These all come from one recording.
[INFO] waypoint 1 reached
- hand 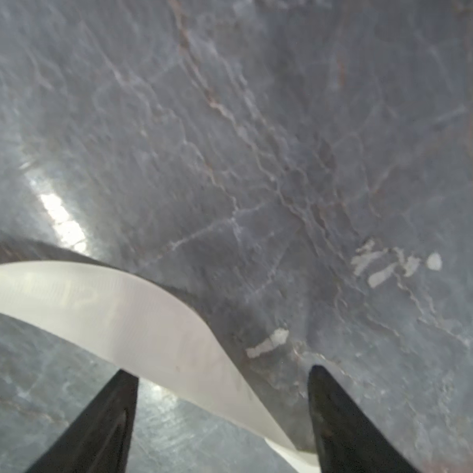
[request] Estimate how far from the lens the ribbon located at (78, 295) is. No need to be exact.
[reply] The ribbon located at (78, 295) sits about 3 inches away.
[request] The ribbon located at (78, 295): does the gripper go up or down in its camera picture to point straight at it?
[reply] The answer is up.
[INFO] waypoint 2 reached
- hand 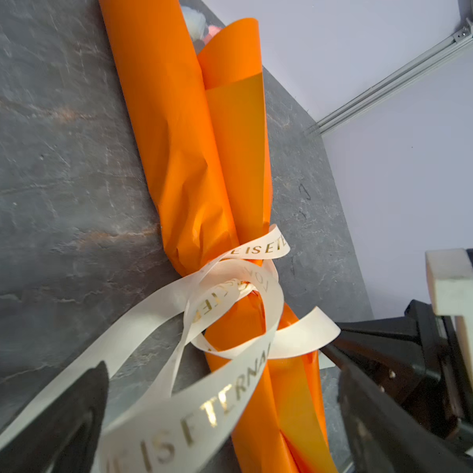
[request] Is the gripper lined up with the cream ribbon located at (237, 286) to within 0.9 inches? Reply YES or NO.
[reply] NO.
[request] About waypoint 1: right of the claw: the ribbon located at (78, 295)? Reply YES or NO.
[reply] NO.
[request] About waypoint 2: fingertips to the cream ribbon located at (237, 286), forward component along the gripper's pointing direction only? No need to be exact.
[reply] Looks like 4 inches.
